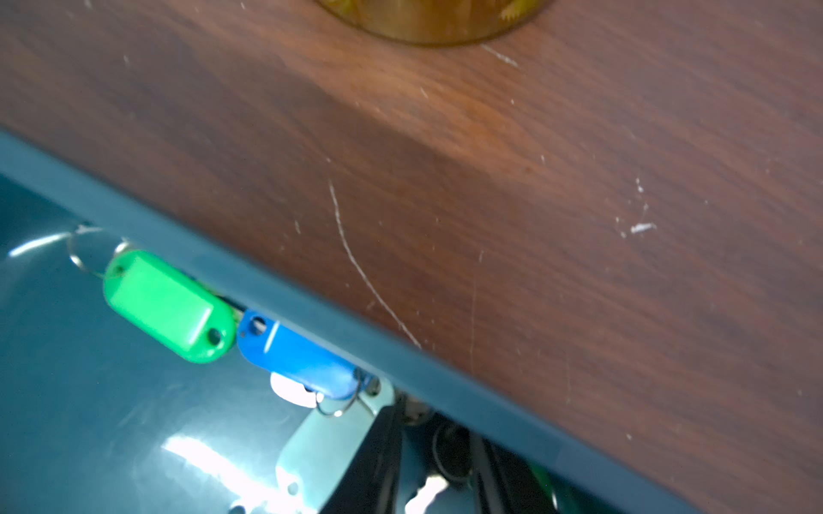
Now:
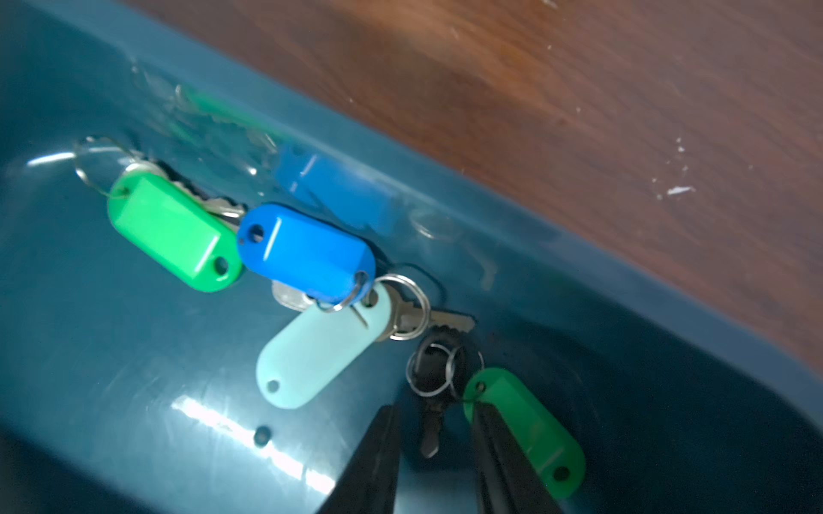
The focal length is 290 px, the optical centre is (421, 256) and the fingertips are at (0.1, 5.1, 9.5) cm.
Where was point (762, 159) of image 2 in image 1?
[716, 194]
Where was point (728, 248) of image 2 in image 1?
[692, 280]
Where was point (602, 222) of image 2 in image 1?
[571, 261]
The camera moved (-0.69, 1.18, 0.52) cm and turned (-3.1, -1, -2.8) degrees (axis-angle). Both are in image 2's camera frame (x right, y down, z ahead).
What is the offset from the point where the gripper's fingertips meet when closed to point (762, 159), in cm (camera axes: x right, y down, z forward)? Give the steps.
In image 1: (716, 194)
Lens distortion: small
With the camera's turn undone = (716, 194) rotated by (3.1, 1, 2.8) degrees = (733, 191)
Parallax in y = 191 - 159 = 32 px
Pixels from centre = 191 - 256 = -65 px
Depth = (focal length * move down - pixels from centre * move ahead) / parallax = (290 * 1.18 - (-65) * 0.52) / 32 = (342.2 - (-33.8)) / 32 = 376 / 32 = 11.8 cm
Right of the camera ~ 14.0 cm
Down from the camera ~ -3.8 cm
Offset = (right, down, depth) - fingertips = (14.0, -3.8, 11.8) - (0.1, 5.1, 9.5) = (13.9, -8.9, 2.3) cm
Between the fingers? no
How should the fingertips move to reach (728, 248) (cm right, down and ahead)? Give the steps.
In image 1: (692, 280)
Lens distortion: small
With the camera's turn undone = (692, 280) rotated by (3.1, 1, 2.8) degrees = (699, 278)
Parallax in y = 278 - 248 = 30 px
Pixels from centre = 278 - 256 = 22 px
Depth = (focal length * move down - pixels from centre * move ahead) / parallax = (290 * 1.18 - 22 * 0.52) / 30 = (342.2 - 11.44) / 30 = 330.76 / 30 = 11.0 cm
Right of the camera = (x - centre x) * depth / focal length = (728 - 421) * 11.0 / 290 = 11.6 cm
Down from the camera = (y - centre y) * depth / focal length = (248 - 256) * 11.0 / 290 = -0.3 cm
Offset = (right, down, depth) - fingertips = (11.6, -0.3, 11.0) - (0.1, 5.1, 9.5) = (11.5, -5.4, 1.5) cm
Between the fingers? no
